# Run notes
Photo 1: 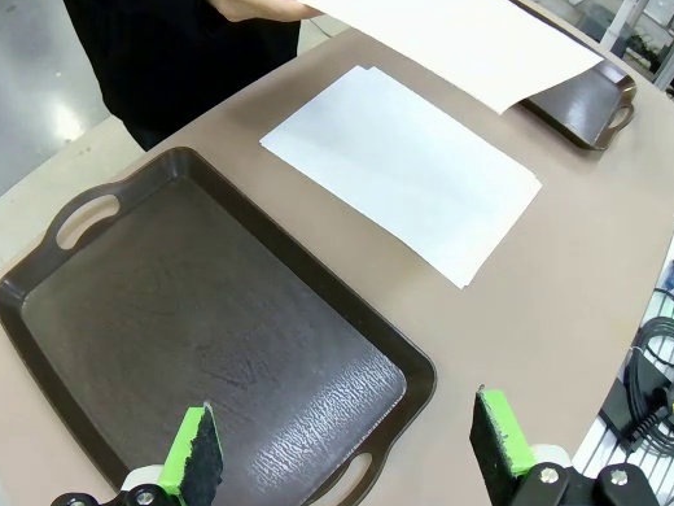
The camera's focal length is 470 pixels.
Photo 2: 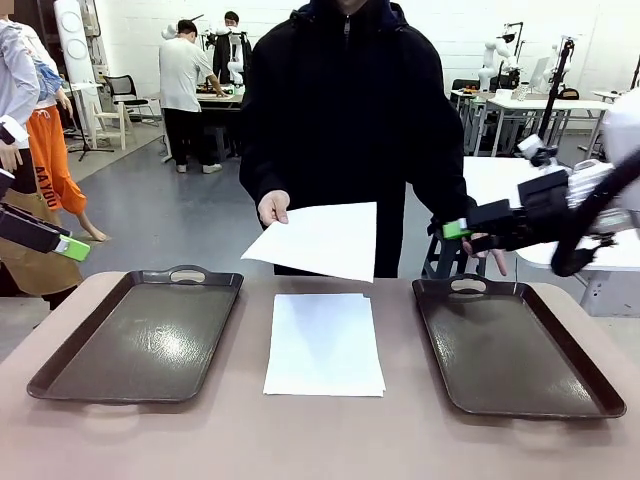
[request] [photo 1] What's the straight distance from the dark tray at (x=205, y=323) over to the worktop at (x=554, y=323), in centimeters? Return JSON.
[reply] {"result_cm": 37.9}
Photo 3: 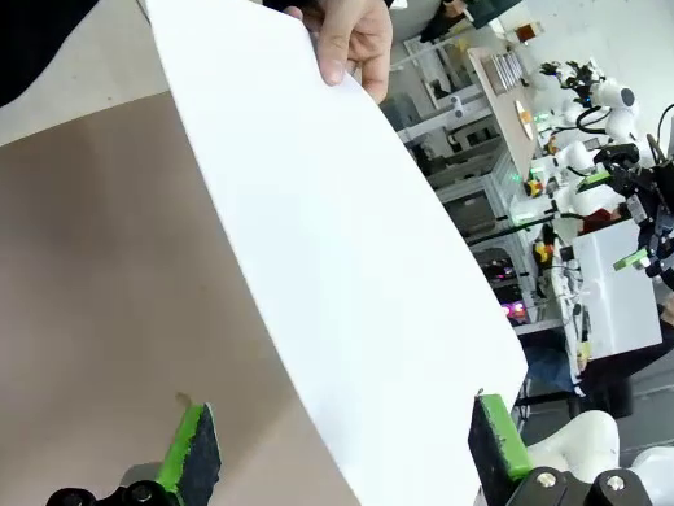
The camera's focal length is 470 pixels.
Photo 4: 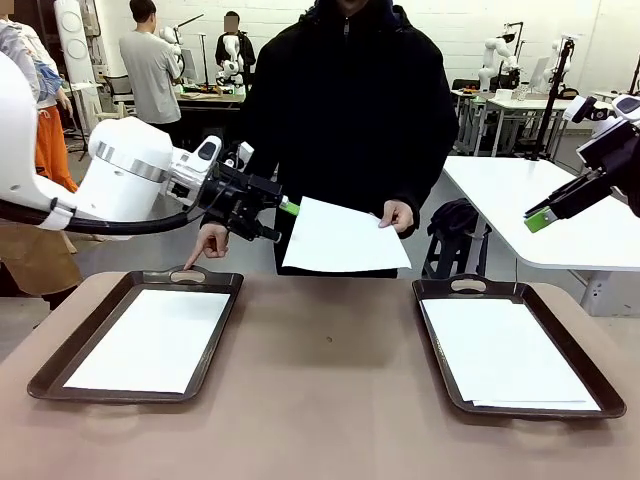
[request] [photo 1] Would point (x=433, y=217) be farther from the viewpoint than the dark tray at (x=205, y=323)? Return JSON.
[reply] {"result": true}
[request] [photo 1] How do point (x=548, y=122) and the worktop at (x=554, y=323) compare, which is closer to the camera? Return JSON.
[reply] {"result": "worktop at (x=554, y=323)"}
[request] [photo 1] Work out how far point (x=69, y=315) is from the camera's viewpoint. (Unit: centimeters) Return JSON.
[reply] {"result_cm": 42.6}
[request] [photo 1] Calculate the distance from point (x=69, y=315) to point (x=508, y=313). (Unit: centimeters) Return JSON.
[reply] {"result_cm": 46.9}
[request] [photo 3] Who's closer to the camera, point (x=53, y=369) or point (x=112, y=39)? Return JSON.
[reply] {"result": "point (x=53, y=369)"}
